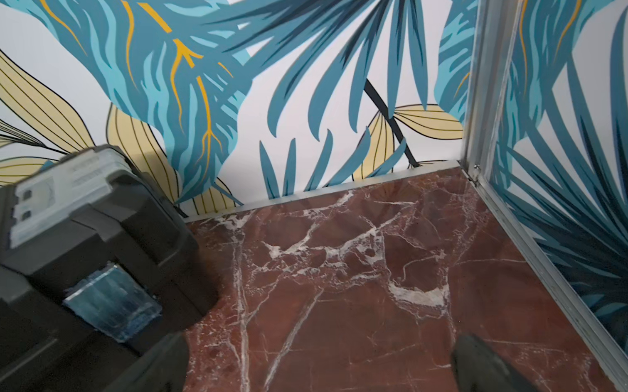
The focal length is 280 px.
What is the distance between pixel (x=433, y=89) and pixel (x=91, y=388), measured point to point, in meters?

0.542m

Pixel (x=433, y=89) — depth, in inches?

16.5in

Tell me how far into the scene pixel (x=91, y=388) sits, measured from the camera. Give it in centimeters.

29.3cm

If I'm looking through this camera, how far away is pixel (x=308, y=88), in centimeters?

41.1cm

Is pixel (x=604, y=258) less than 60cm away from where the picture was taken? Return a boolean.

true

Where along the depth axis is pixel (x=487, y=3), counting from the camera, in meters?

0.341m

